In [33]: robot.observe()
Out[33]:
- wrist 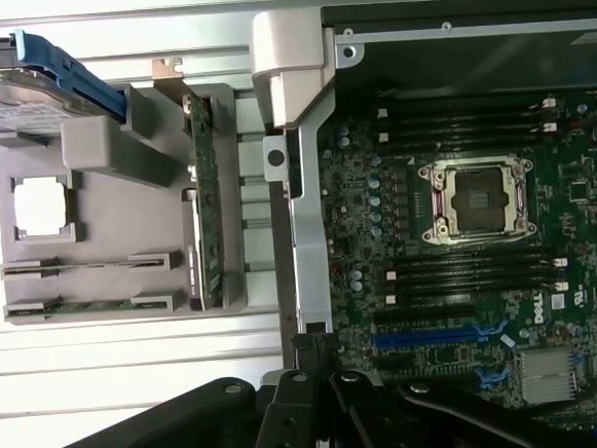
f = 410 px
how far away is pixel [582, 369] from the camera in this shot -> approximately 36.2 cm
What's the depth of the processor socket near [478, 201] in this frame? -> approximately 35.4 cm
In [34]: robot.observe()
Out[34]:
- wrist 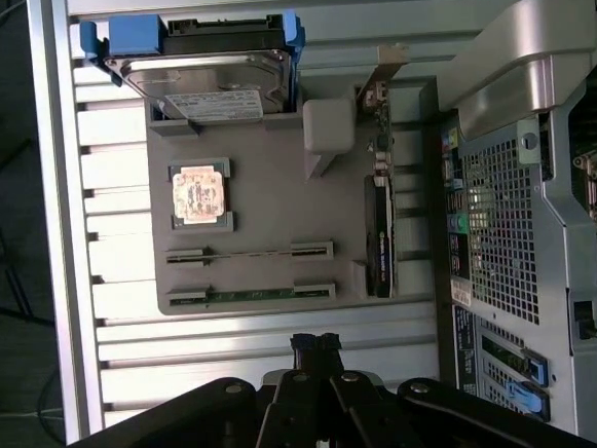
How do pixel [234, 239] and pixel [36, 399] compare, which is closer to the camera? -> pixel [234, 239]
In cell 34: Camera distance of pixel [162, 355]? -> approximately 37.4 cm
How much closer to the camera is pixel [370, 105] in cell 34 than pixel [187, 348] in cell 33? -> 6.1 cm
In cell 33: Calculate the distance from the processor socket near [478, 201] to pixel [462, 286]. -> approximately 7.5 cm
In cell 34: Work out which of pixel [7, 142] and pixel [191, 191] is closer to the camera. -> pixel [191, 191]
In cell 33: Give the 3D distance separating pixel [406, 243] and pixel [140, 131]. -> approximately 24.7 cm
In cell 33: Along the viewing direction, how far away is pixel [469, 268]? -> approximately 35.6 cm
